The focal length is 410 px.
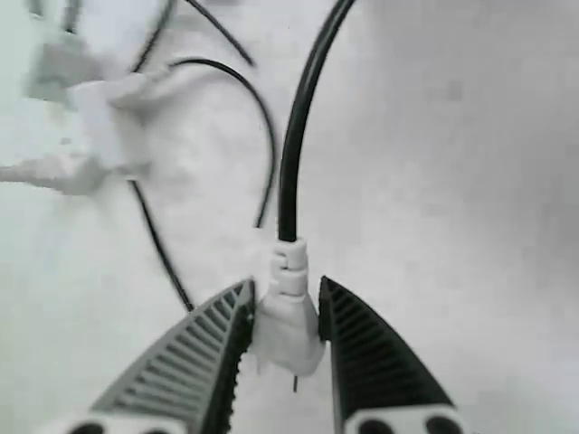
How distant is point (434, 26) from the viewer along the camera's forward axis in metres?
0.173

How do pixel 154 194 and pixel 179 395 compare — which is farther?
pixel 154 194

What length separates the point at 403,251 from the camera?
0.639 feet

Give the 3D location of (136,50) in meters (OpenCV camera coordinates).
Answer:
(-0.078, -0.088, 0.224)

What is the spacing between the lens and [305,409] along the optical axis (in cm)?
22.8

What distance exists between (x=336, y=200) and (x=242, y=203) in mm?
51

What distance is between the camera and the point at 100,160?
9.26 inches

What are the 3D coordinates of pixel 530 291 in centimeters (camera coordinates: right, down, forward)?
(10.8, 3.5, 17.8)

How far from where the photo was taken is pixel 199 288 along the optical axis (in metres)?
0.241

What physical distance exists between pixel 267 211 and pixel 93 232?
12.2 centimetres

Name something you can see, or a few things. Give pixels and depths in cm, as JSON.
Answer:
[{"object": "table", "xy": [452, 180], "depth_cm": 18.2}, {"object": "plug", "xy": [287, 325], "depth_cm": 12.0}, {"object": "sockets", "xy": [91, 126], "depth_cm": 22.5}]

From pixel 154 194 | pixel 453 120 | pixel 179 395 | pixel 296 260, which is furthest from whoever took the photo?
pixel 154 194

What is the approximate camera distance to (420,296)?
0.196 metres

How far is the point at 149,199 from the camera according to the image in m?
0.241

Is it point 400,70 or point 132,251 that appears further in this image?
point 132,251

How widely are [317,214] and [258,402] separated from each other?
0.389 feet

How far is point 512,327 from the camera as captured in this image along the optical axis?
0.601 ft
